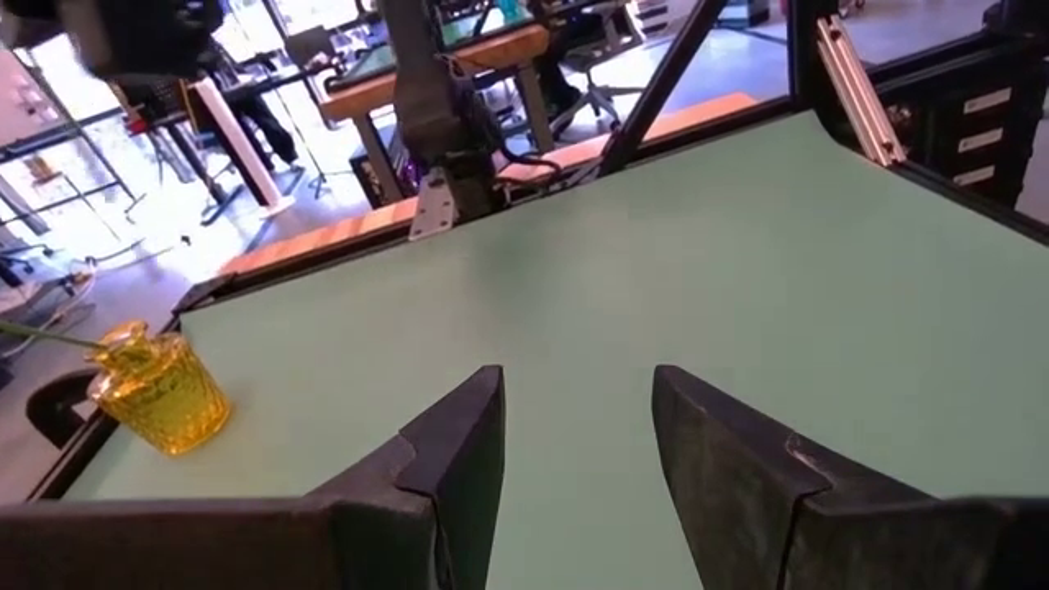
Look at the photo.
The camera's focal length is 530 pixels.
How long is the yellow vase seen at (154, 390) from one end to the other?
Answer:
10.6 centimetres.
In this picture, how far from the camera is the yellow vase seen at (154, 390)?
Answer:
38.8 centimetres.
